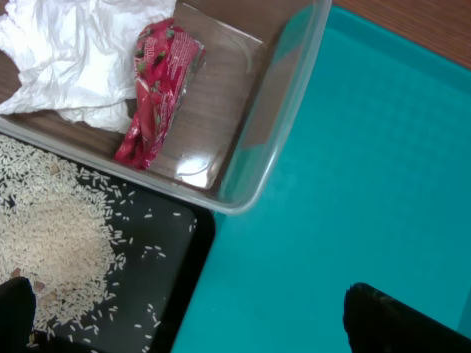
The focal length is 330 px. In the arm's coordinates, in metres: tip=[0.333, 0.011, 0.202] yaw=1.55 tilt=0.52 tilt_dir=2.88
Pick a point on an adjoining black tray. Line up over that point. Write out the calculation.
Adjoining black tray: pixel (157, 280)
Spot straight below the gripper: (159, 226)
Gap right in the image: about -0.001 m
Gap up in the image: about -0.050 m
Image right, in the arm's axes = (cos(yaw), sin(yaw)) = (cos(1.55), sin(1.55)) = (0.021, 1.000)
Image up, in the arm's axes = (-sin(yaw), cos(yaw)) = (-1.000, 0.021)
Move = gap right * image right + gap up * image up = -0.001 * (0.021, 1.000) + (-0.050) * (-1.000, 0.021) = (0.050, -0.002) m
Goal = tip + move = (0.333, 0.011) + (0.050, -0.002) = (0.383, 0.009) m
Length of the move = sqrt(0.050^2 + (-0.002)^2) = 0.050 m
Lined up to begin with (within 0.02 m)? 0.050 >= 0.02, so no
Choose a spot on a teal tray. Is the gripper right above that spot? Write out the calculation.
Teal tray: pixel (380, 213)
Spot straight below the gripper: (159, 226)
Gap right in the image: about 0.222 m
Gap up in the image: about 0.013 m
Image right, in the arm's axes = (cos(yaw), sin(yaw)) = (cos(1.55), sin(1.55)) = (0.021, 1.000)
Image up, in the arm's axes = (-sin(yaw), cos(yaw)) = (-1.000, 0.021)
Move = gap right * image right + gap up * image up = 0.222 * (0.021, 1.000) + 0.013 * (-1.000, 0.021) = (-0.008, 0.222) m
Goal = tip + move = (0.333, 0.011) + (-0.008, 0.222) = (0.325, 0.233) m
Length of the move = sqrt((-0.008)^2 + 0.222^2) = 0.222 m
Lined up (within 0.02 m)? 0.222 >= 0.02, so no
